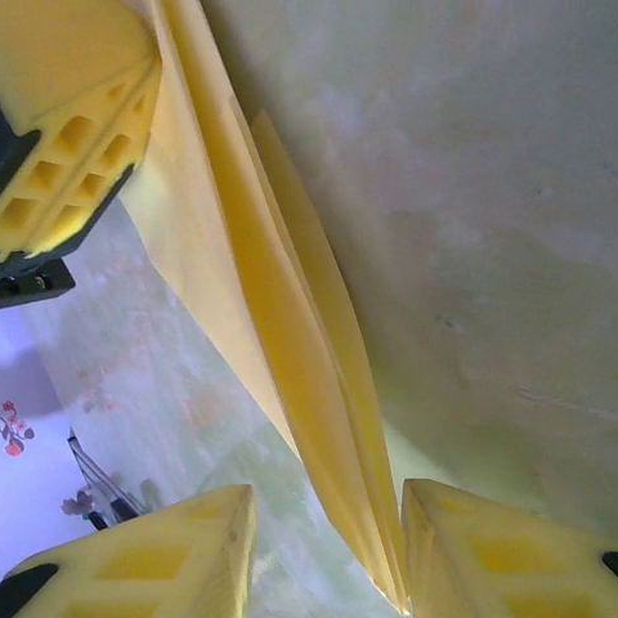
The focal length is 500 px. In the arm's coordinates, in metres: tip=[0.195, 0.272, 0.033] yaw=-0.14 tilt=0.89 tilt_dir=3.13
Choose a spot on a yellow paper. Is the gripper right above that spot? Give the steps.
Yellow paper: pixel (202, 206)
Going straight down, the gripper lands at: (356, 485)
Error right in the picture ~ -0.053 m
Error up in the picture ~ 0.043 m
Picture right, in the arm's axes = (cos(yaw), sin(yaw)) = (cos(-0.14), sin(-0.14)) = (0.990, -0.140)
Picture up, in the arm's axes = (-sin(yaw), cos(yaw)) = (0.140, 0.990)
Move = error right * picture right + error up * picture up = -0.053 * (0.990, -0.140) + 0.043 * (0.140, 0.990) = (-0.046, 0.050) m
Target = tip + move = (0.195, 0.272) + (-0.046, 0.050) = (0.149, 0.322) m
Length of the move = sqrt((-0.046)**2 + 0.050**2) = 0.068 m
Lined up (within 0.02 m)? 0.068 >= 0.02, so no
